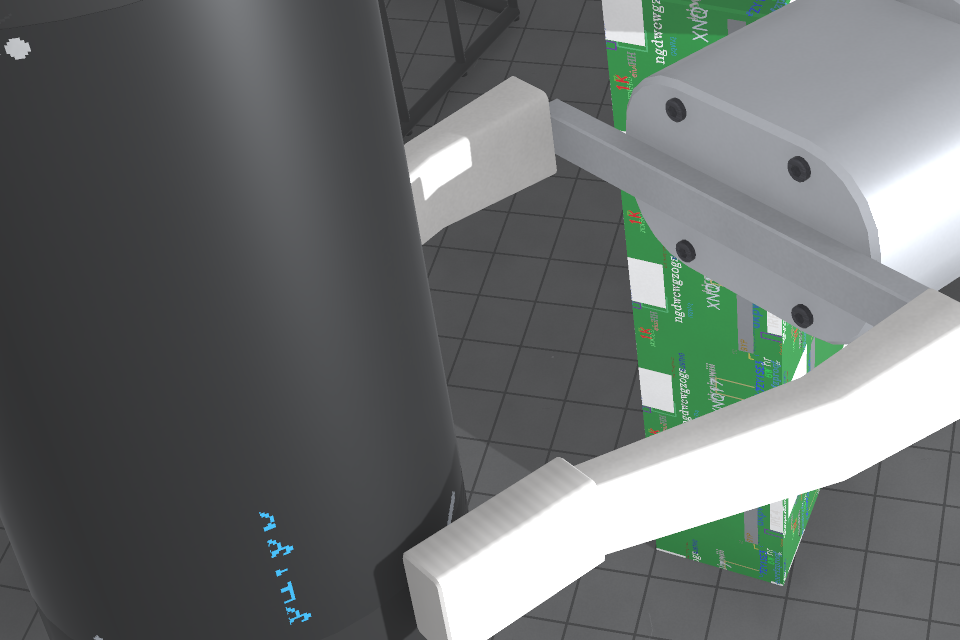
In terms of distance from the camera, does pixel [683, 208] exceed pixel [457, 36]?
no
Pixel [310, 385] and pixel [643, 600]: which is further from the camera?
pixel [643, 600]
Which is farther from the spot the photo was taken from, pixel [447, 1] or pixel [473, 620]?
pixel [447, 1]
